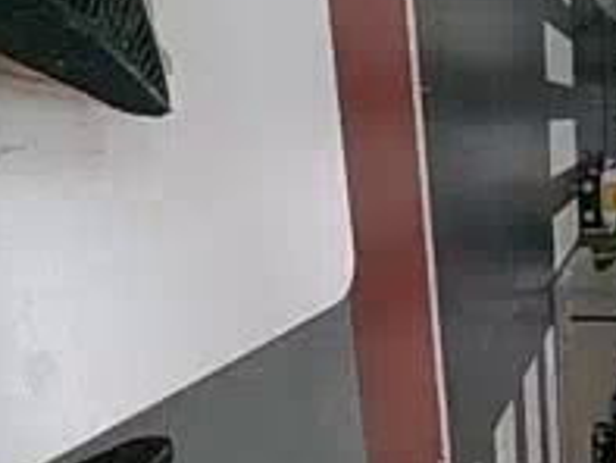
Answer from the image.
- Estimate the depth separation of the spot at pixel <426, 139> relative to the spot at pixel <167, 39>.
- approx. 9.3 feet
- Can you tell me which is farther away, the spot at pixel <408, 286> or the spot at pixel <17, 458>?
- the spot at pixel <408, 286>
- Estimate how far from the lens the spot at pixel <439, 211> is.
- approx. 11.1 feet
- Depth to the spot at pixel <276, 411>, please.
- approx. 6.6 feet
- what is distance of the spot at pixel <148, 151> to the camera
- approx. 1.3 feet
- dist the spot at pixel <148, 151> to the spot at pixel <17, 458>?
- approx. 0.5 feet
